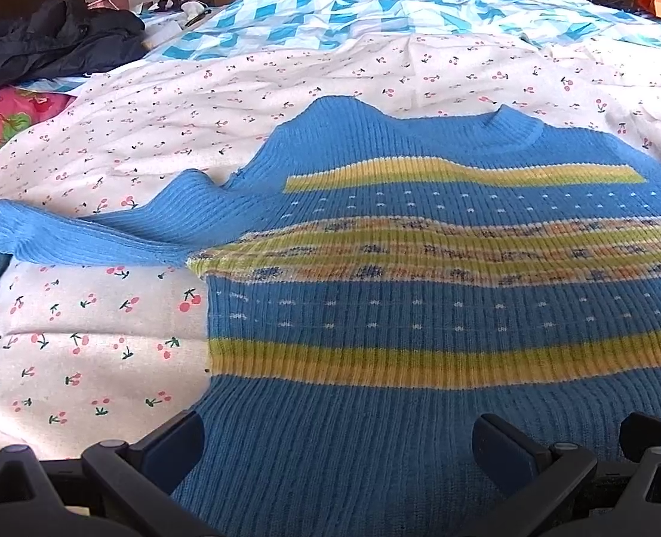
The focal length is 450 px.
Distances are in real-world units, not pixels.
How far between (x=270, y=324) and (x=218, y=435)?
0.07m

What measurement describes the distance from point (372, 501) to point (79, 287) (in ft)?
0.80

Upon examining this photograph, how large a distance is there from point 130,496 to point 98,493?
1.6 centimetres

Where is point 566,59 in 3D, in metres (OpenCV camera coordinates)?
(0.330, -0.305, 0.517)

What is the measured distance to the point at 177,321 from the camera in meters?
0.24

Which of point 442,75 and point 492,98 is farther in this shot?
point 442,75

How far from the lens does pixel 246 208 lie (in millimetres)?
302

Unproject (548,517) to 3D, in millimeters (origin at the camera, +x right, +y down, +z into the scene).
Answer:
(39, 43, 62)

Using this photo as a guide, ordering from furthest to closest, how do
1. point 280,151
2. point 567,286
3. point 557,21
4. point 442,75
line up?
point 557,21
point 442,75
point 280,151
point 567,286

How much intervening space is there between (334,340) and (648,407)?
0.517 ft

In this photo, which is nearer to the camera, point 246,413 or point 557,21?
point 246,413

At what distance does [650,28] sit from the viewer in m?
0.65

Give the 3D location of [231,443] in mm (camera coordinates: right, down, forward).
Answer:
(-43, 75, 179)

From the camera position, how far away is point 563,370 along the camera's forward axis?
0.620 ft

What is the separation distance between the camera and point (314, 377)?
0.20 meters

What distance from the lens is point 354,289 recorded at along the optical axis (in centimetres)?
23.0

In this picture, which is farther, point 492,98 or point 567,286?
point 492,98

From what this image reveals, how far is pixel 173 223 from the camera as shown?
1.021ft

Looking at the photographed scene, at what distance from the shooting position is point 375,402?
0.619 ft

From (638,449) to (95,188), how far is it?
441mm

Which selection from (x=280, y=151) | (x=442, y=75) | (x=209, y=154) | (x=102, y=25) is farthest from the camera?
(x=102, y=25)

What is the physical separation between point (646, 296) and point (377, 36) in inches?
21.26

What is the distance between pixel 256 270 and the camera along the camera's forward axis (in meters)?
0.25
